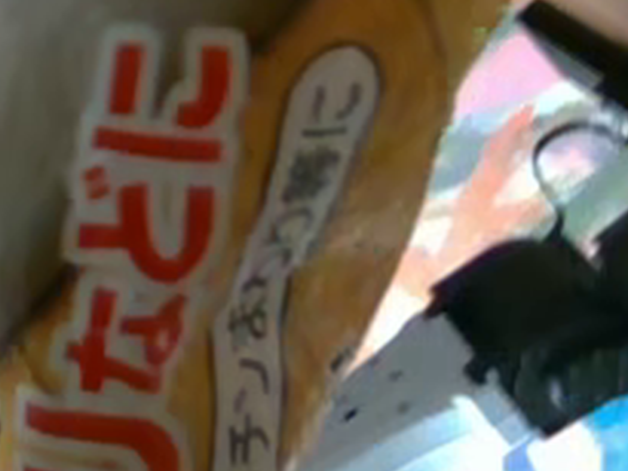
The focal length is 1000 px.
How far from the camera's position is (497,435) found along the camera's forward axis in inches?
20.41

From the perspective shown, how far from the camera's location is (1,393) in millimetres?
62

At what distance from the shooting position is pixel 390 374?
1.789ft

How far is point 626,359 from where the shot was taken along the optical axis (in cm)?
52.3

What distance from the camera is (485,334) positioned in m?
0.537

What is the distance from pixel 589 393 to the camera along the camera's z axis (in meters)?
0.515

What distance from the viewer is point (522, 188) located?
1.243m

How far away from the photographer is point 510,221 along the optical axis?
1261 mm
